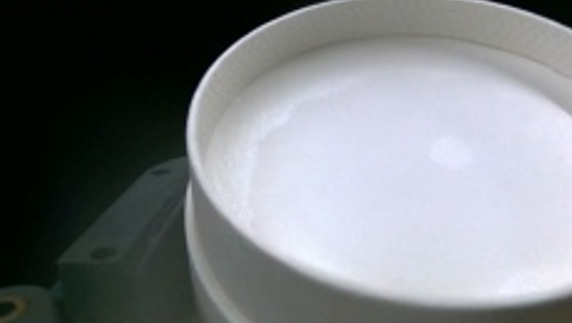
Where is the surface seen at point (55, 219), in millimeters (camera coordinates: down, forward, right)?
(132, 1304, -518)

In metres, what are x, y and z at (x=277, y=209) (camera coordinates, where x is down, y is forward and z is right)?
(0.007, 0.075, -0.001)

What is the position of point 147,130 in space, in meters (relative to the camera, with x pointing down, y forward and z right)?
(-0.073, 1.296, -0.314)

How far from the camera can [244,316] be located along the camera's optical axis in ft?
0.22

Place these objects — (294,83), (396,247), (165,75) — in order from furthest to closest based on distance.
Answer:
1. (165,75)
2. (294,83)
3. (396,247)

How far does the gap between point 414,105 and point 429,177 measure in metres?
0.01

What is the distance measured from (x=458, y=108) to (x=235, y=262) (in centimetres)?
4.5

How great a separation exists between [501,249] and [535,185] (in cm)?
1.3

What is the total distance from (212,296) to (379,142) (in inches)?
1.32

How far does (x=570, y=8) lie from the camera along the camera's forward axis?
121.9 cm

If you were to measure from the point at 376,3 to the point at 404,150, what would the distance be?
3.0 centimetres

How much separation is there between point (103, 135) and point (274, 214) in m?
1.26

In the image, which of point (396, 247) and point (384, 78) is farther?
point (384, 78)

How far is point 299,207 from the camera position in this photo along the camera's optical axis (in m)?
0.08

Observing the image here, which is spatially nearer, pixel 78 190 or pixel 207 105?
pixel 207 105

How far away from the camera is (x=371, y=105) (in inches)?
3.47

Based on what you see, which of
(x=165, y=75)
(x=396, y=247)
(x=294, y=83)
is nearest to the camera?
(x=396, y=247)

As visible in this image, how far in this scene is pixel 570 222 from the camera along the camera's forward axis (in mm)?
70

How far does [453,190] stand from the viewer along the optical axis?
0.250 feet

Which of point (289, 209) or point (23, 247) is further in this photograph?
point (23, 247)

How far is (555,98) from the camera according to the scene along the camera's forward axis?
0.09 m

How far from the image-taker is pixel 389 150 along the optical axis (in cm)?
8.2

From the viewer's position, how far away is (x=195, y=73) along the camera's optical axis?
1.29 metres
